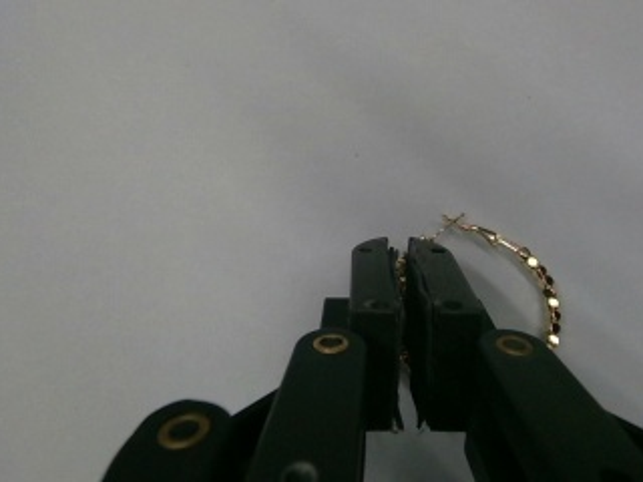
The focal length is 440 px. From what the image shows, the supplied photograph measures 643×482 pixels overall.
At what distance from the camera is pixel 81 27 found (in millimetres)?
151

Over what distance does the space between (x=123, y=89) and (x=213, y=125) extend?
33 millimetres

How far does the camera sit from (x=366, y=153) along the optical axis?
0.124m

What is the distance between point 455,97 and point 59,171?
118mm

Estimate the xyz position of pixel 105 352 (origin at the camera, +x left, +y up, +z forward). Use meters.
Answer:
(0.054, -0.028, 0.114)

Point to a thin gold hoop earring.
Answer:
(543,282)

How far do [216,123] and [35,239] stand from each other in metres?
0.060

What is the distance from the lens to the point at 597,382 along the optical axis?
0.321ft

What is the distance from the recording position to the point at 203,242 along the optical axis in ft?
0.396

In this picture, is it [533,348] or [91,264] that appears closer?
[533,348]

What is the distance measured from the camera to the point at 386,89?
13.0cm

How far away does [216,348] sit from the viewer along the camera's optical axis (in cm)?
11.1

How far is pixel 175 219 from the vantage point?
124 mm

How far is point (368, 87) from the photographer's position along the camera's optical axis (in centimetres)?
13.1

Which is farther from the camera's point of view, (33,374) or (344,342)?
(33,374)

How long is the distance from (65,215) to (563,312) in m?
0.136

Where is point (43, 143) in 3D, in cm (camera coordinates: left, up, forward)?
(8.4, 2.9, 13.7)
